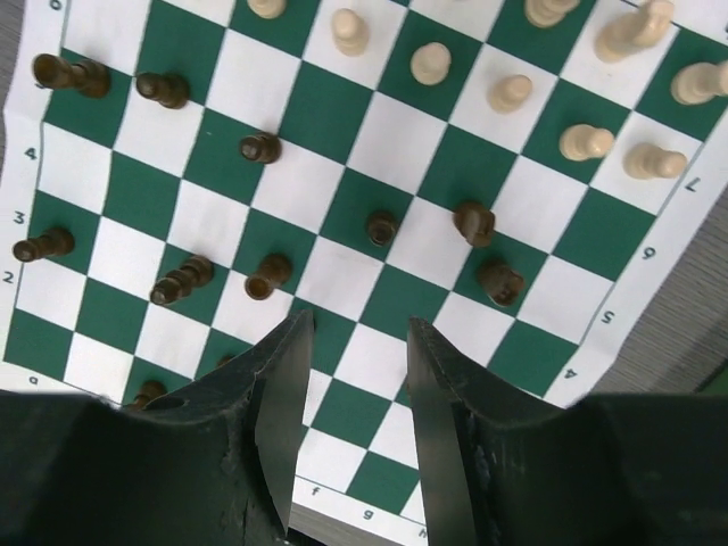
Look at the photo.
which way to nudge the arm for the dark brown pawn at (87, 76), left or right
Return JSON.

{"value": "left"}

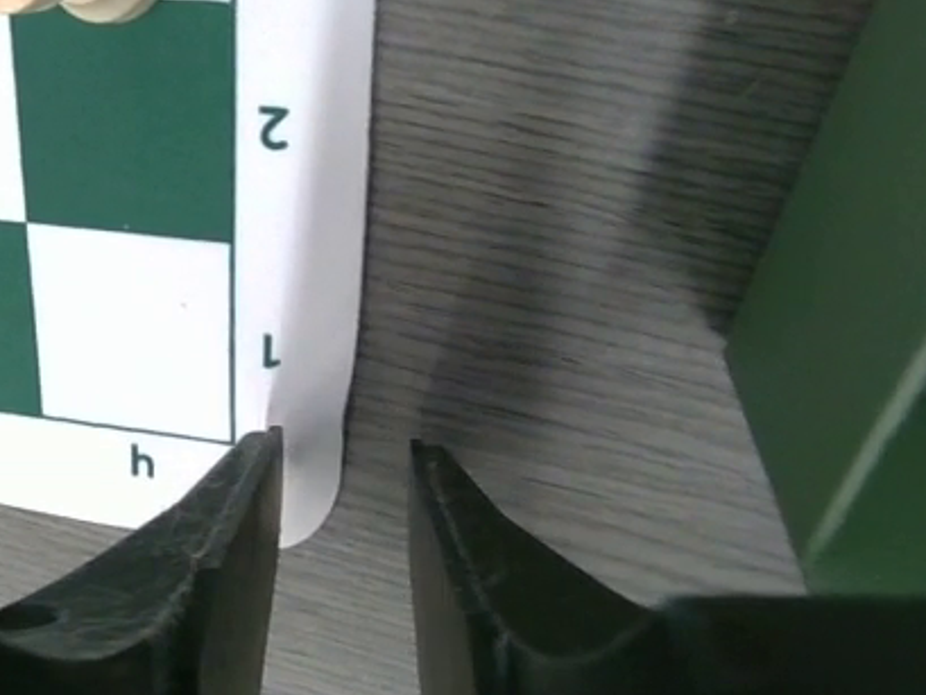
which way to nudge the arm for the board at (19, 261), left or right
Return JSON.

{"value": "left"}

